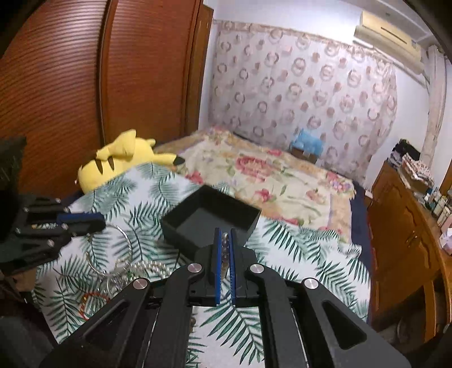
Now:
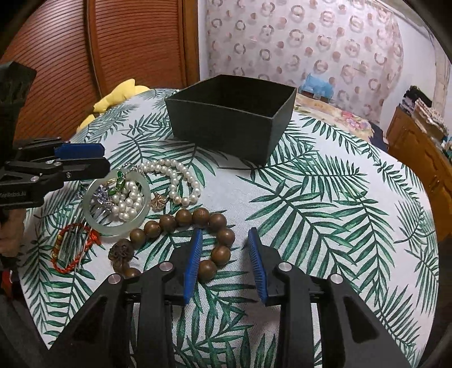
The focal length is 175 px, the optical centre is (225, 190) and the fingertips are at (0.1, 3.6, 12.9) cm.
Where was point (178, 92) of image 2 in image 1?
[168, 213]
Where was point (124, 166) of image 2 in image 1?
[129, 258]
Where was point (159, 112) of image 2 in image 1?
[153, 204]
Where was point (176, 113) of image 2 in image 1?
[166, 231]
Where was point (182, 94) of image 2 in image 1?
[171, 215]
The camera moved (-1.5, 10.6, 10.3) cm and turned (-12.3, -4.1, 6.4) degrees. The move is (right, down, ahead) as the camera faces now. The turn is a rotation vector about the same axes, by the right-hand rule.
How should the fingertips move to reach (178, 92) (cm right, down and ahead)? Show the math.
Same point in image 1: (168, 213)
Lens distortion: too large to triangulate
Depth by eye ≈ 18.7 cm
Right of the camera ≈ -5.8 cm
Down from the camera ≈ -12.2 cm
From the fingertips = (right, down, depth) - fingertips = (-5.8, -12.2, 18.7) - (0.1, 3.6, 12.9) = (-5.9, -15.8, 5.8) cm
If I closed now, would that point be between the fingertips? no
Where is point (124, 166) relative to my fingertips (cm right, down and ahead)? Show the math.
Same point in image 1: (129, 258)
Lens distortion: too large to triangulate
Depth by eye ≈ 18.6 cm
Right of the camera ≈ -12.4 cm
Down from the camera ≈ -2.9 cm
From the fingertips = (right, down, depth) - fingertips = (-12.4, -2.9, 18.6) - (0.1, 3.6, 12.9) = (-12.5, -6.5, 5.7) cm
If I closed now, would that point be between the fingertips? no
